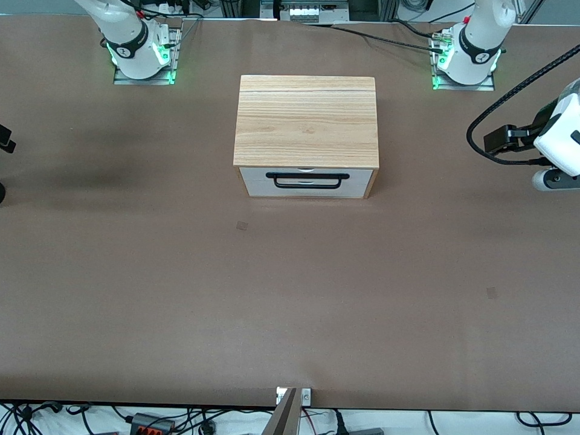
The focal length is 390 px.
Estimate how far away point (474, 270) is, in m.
1.068
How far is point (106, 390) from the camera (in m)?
0.971
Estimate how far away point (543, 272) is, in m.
1.067
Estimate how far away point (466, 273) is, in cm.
106.6
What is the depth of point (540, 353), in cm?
99.9
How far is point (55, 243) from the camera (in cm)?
109.4
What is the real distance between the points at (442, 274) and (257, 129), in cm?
62.1
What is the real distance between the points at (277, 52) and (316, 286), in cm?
77.4
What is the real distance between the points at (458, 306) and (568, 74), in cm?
87.0
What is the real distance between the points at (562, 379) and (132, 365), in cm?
107.6
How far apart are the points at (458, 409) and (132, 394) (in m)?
0.798
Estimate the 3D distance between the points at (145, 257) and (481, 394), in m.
0.936
